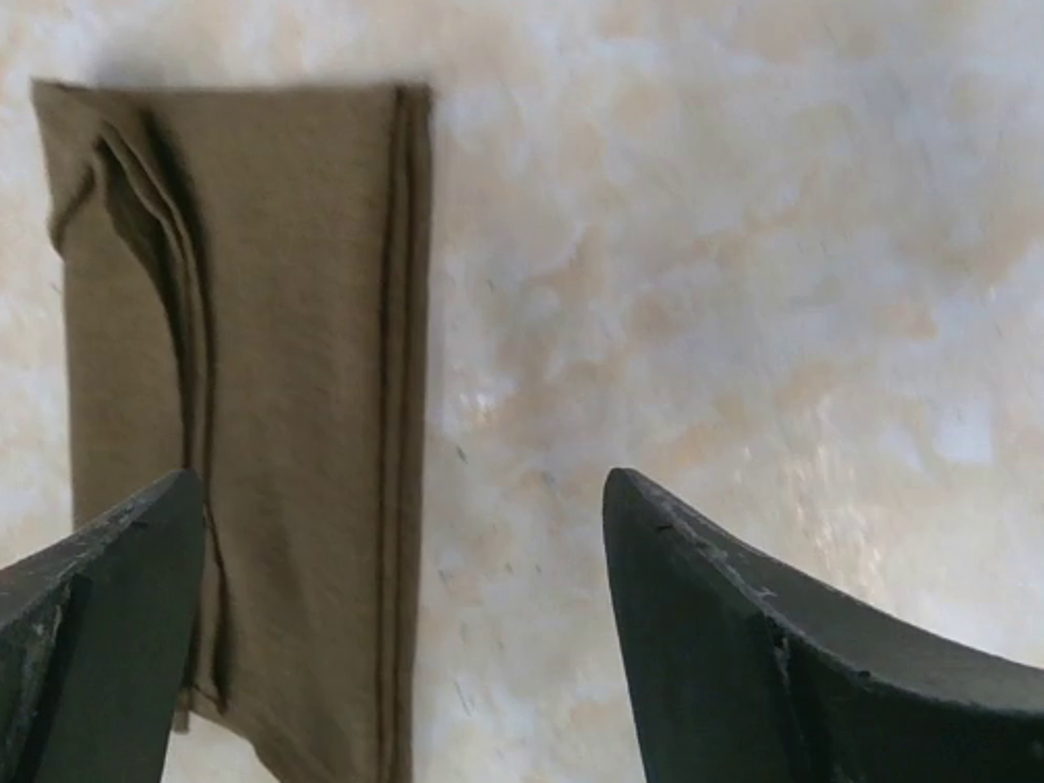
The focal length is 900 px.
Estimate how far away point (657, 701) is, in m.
0.116
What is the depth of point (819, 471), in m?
0.217
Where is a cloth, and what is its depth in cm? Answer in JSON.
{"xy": [241, 197], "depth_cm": 30.2}
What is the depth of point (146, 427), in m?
0.340
